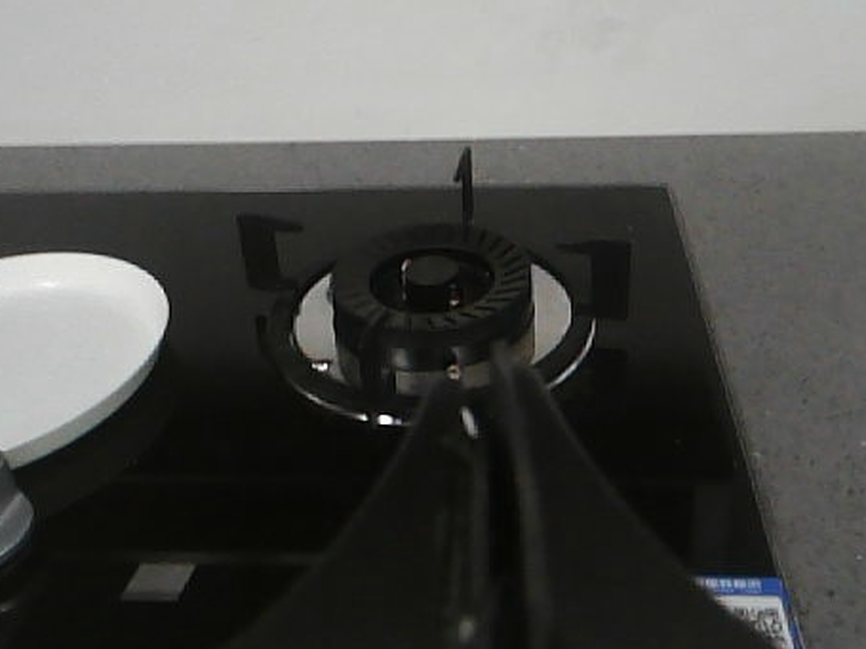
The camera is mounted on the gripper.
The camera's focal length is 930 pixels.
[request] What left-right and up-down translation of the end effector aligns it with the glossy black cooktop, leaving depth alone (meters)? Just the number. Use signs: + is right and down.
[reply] [-0.126, +0.199]
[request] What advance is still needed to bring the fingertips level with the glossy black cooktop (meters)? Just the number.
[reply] 0.228
